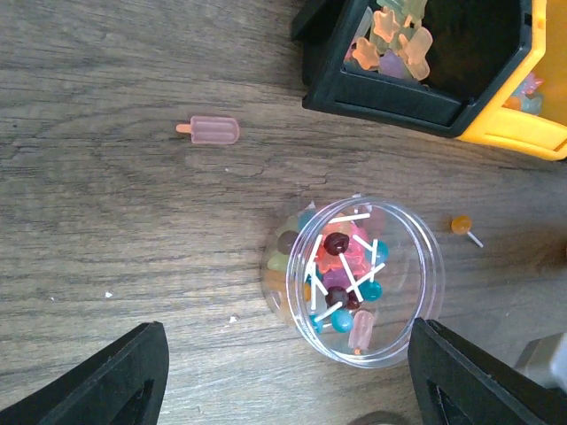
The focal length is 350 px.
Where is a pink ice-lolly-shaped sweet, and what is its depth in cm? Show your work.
Location: (207, 130)
Opposite edges: (176, 130), (238, 130)
Span in pixels = 238 - 176 = 62 px
Physical span: about 3.6 cm
Distance from the camera = focal length * physical span / span in pixels = 350 * 3.6 / 62 = 20.3 cm
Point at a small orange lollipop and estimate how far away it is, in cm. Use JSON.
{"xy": [462, 225], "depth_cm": 27.5}
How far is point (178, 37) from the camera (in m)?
0.196
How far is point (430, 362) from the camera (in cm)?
8.1
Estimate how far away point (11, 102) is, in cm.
16.4
